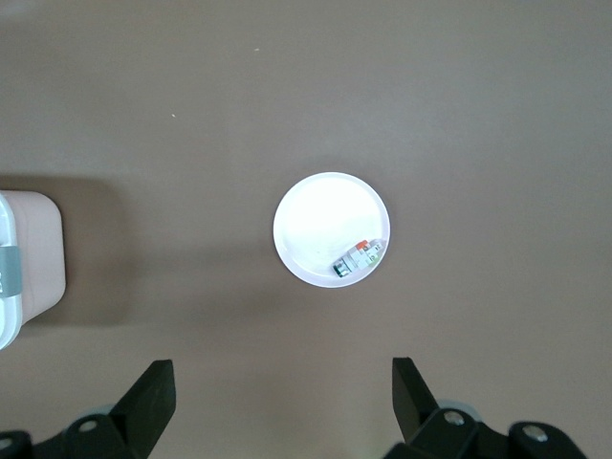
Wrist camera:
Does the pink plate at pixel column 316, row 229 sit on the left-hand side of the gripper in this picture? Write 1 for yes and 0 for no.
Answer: 0
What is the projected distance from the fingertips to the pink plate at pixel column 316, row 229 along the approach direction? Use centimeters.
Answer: Roughly 44.4cm ahead of the tips.
